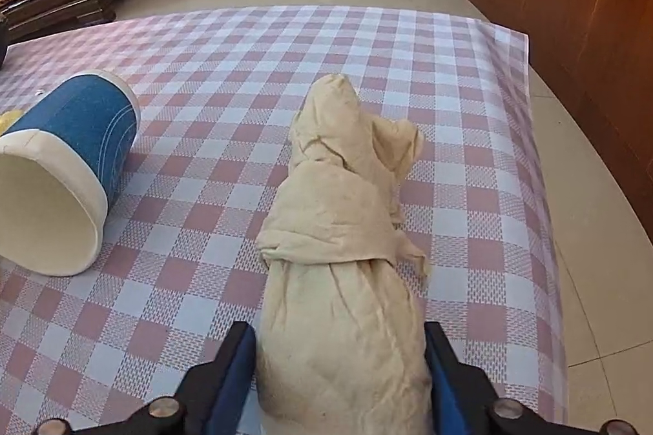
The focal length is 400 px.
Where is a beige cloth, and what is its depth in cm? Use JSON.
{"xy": [341, 341], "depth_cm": 9.5}
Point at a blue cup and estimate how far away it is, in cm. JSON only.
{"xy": [39, 190], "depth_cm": 12.7}
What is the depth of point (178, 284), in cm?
14.4
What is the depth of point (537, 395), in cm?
11.2
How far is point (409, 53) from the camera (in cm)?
25.1
